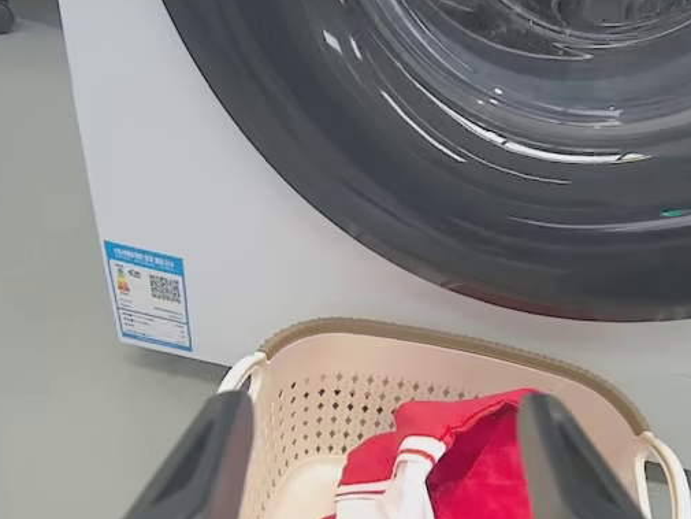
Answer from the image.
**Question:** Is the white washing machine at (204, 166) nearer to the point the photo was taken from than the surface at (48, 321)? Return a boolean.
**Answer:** true

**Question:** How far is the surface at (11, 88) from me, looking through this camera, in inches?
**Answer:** approx. 33.1 inches

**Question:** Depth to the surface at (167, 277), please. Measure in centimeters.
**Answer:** approx. 52.7 centimeters

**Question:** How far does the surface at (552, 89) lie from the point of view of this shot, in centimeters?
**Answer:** approx. 40.3 centimeters

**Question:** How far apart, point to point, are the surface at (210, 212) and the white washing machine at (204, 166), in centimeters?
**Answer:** approx. 3.5 centimeters

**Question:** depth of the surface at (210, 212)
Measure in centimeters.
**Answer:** approx. 48.3 centimeters

